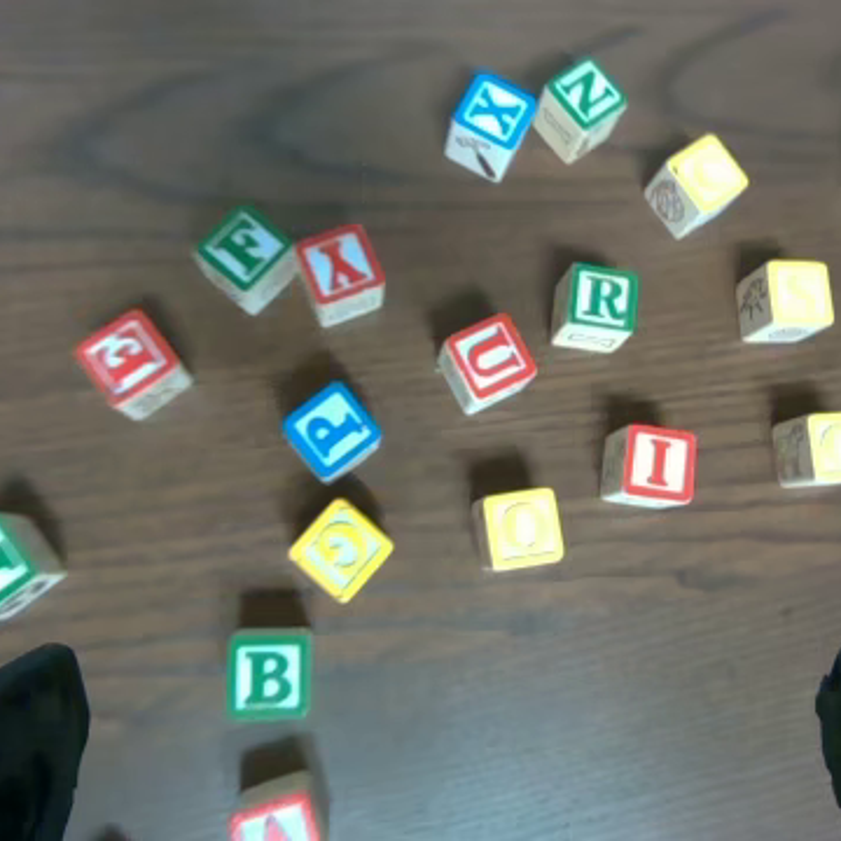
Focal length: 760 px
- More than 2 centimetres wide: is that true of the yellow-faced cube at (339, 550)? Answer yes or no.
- Yes
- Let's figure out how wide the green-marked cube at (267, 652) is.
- 2.9 centimetres
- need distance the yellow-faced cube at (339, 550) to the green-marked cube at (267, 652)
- 4.7 centimetres
